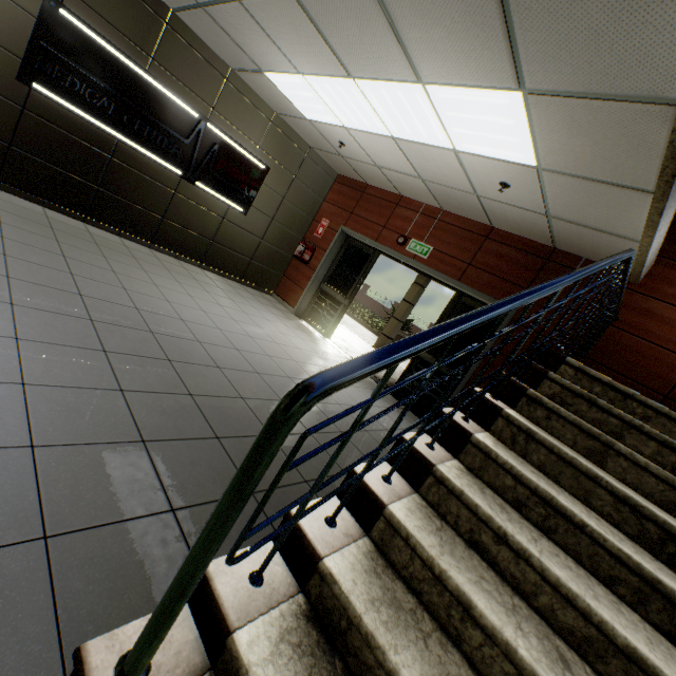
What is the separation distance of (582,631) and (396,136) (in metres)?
4.94

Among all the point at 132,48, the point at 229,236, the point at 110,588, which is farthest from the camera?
the point at 229,236

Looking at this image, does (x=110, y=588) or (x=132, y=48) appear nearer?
(x=110, y=588)

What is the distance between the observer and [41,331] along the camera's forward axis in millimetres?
2371

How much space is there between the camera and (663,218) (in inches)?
118

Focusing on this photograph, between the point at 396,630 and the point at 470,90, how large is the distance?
3.68 meters

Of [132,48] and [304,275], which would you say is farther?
[304,275]

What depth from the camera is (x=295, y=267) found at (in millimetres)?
8164

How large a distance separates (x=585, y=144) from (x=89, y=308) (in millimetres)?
4415

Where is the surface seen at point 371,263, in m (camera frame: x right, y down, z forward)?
(0.70, -1.58, 7.16)

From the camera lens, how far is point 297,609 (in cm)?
118

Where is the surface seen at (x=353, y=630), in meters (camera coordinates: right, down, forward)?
(0.05, 0.96, 1.11)

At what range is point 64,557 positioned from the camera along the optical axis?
49.7 inches

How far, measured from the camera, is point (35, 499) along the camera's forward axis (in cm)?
139

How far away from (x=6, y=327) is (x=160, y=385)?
983 mm

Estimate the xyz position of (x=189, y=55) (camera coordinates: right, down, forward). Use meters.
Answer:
(-2.25, -4.27, 5.11)

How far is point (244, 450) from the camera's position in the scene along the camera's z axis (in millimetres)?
2400

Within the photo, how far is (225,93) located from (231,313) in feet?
12.2

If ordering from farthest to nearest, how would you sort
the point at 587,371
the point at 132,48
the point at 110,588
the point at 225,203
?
the point at 225,203 > the point at 132,48 > the point at 587,371 > the point at 110,588

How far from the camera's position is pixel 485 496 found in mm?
1582

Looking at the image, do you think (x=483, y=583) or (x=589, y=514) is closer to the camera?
(x=483, y=583)

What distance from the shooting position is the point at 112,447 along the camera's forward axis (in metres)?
1.82

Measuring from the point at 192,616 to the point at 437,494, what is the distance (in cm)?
108
